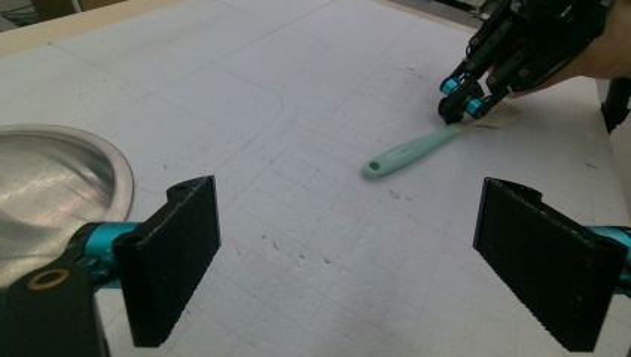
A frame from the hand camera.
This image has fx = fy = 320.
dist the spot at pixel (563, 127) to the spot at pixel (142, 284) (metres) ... 0.394
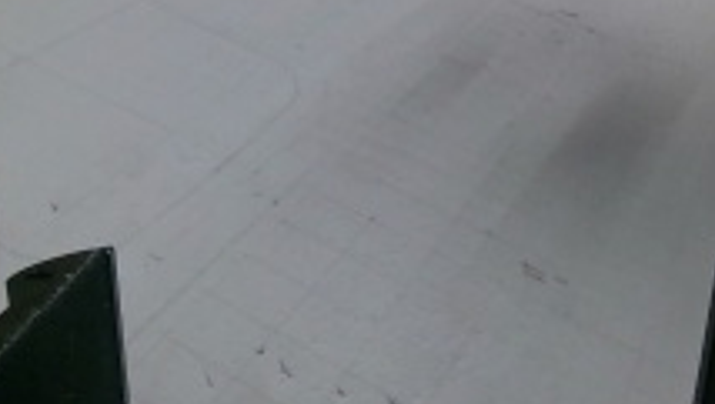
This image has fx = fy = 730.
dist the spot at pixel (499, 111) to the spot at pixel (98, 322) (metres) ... 0.245
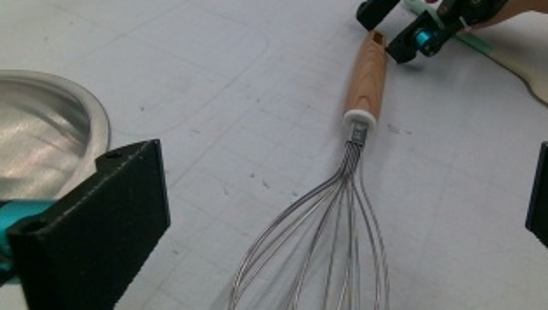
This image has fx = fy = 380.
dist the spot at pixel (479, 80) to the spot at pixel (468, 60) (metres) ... 0.029
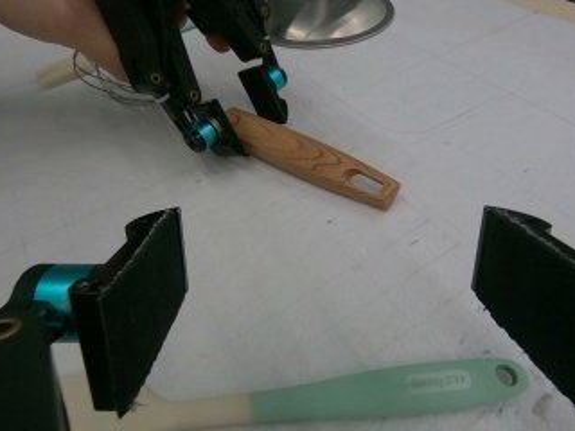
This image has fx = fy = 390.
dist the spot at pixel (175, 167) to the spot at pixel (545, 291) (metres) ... 0.219
